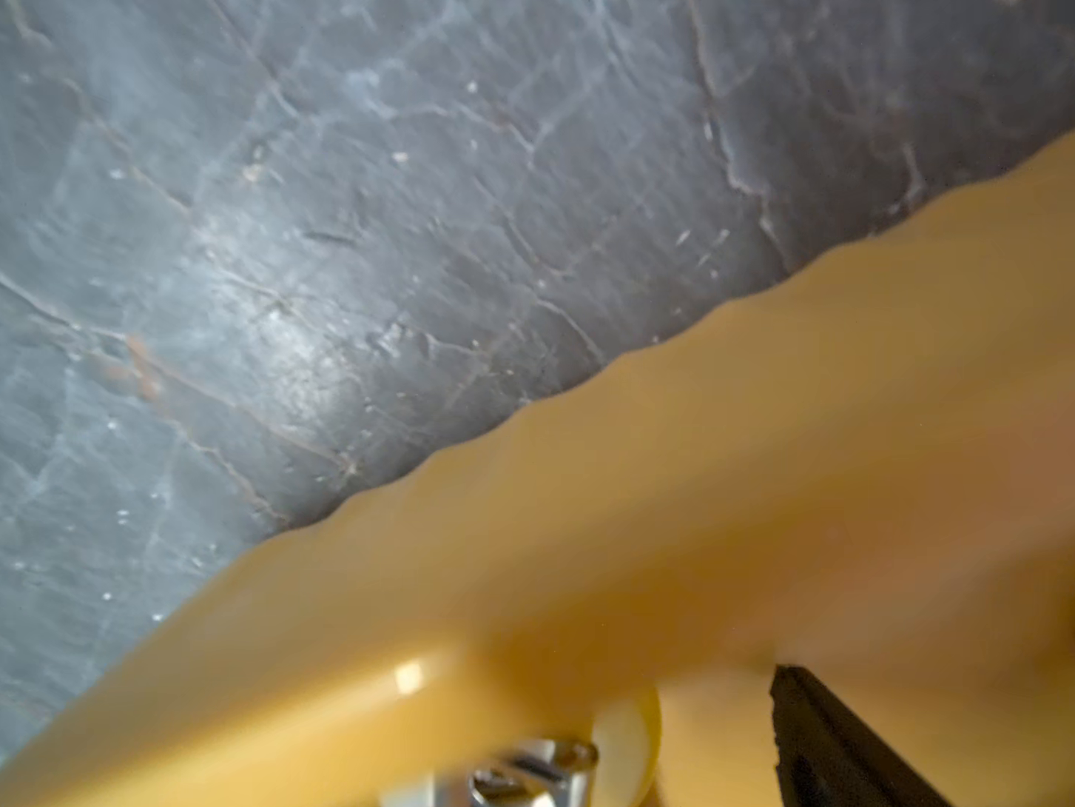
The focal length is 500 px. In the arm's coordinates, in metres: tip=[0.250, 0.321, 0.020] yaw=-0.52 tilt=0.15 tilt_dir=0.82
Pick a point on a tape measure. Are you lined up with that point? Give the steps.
Tape measure: at (504, 798)
Going straight down, the gripper lands at: (553, 716)
Offset right in the image ≈ -0.008 m
Offset up in the image ≈ 0.001 m
Image right, in the arm's axes = (cos(yaw), sin(yaw)) = (cos(-0.52), sin(-0.52)) = (0.868, -0.497)
Image up, in the arm's axes = (-sin(yaw), cos(yaw)) = (0.497, 0.868)
Move = offset right * image right + offset up * image up = -0.008 * (0.868, -0.497) + 0.001 * (0.497, 0.868) = (-0.006, 0.005) m
Target = tip + move = (0.250, 0.321) + (-0.006, 0.005) = (0.244, 0.326) m
Length of the move = sqrt((-0.006)^2 + 0.005^2) = 0.008 m
Lined up (within 0.02 m)? 0.008 < 0.02, so yes
